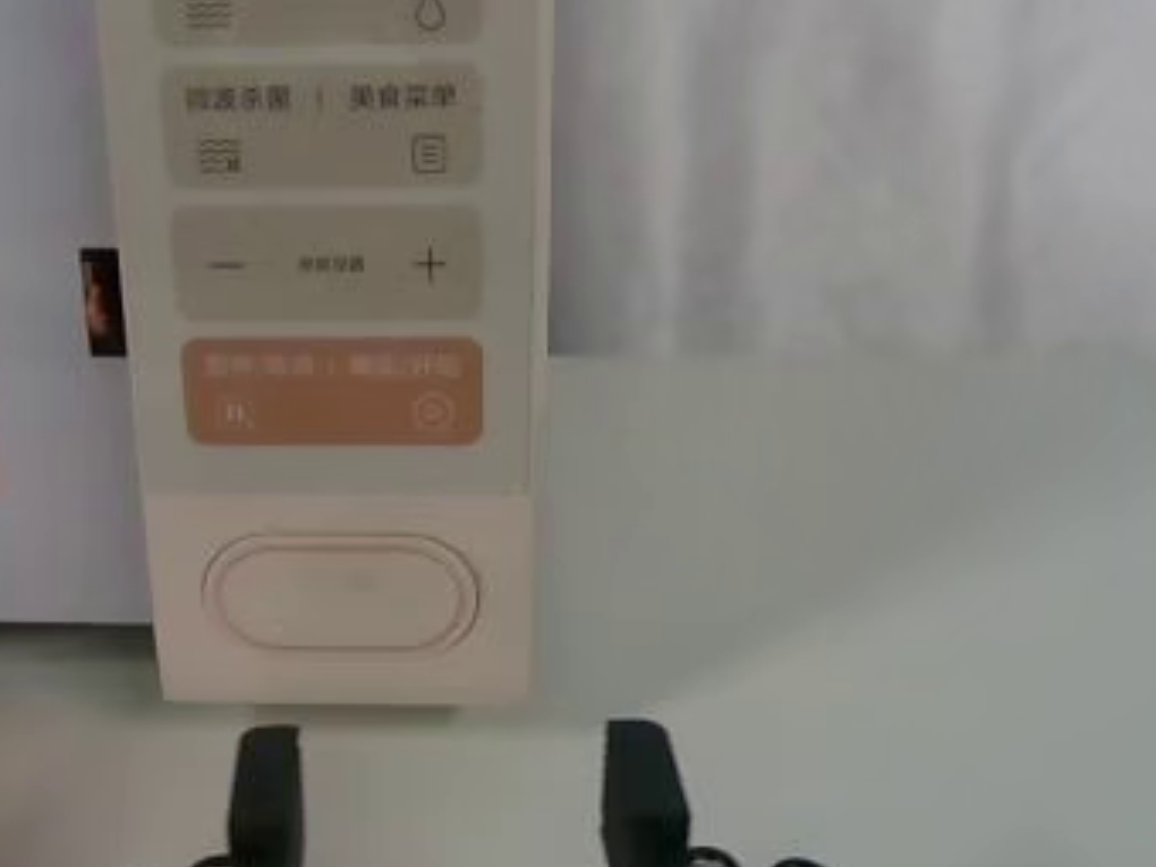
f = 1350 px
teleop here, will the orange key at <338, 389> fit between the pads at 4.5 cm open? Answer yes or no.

yes

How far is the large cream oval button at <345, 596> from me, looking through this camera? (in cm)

28.1 cm

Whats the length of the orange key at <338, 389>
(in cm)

5.8 cm

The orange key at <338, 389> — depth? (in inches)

10.4 in

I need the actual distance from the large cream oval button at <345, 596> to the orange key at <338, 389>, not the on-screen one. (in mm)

48 mm

